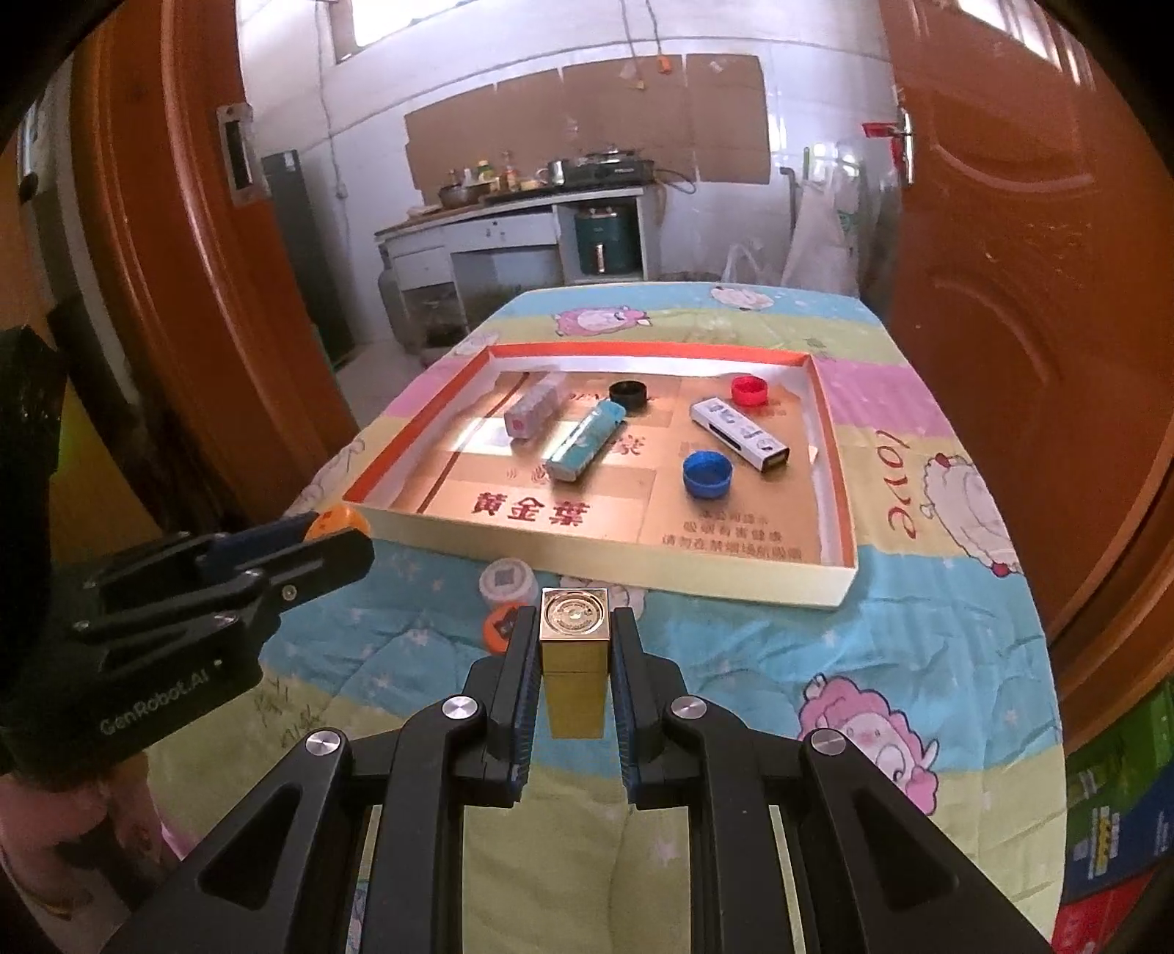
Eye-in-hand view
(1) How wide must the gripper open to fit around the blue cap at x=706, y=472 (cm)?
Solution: around 3.1 cm
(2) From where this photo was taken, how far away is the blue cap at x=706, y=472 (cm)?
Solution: around 27.2 cm
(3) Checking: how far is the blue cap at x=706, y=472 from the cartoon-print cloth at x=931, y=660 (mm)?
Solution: around 173 mm
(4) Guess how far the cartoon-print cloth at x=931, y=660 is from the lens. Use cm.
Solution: around 16.1 cm
